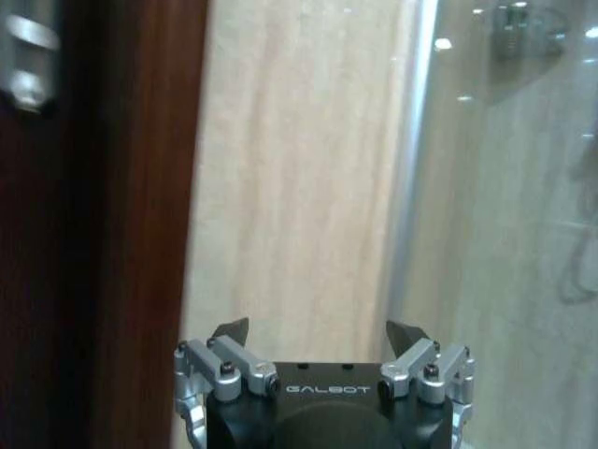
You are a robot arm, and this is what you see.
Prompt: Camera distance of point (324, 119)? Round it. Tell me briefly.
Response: About 52 cm.

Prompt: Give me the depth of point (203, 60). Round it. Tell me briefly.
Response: 33 cm from the camera.

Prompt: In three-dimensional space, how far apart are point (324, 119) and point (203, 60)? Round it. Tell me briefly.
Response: About 24 cm, straight-line.

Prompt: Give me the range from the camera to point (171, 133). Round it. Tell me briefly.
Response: 32 cm from the camera.

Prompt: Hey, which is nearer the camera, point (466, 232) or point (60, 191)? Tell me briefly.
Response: Point (60, 191) is nearer the lens.

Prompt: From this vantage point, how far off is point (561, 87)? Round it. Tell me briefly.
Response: The depth is 116 cm.

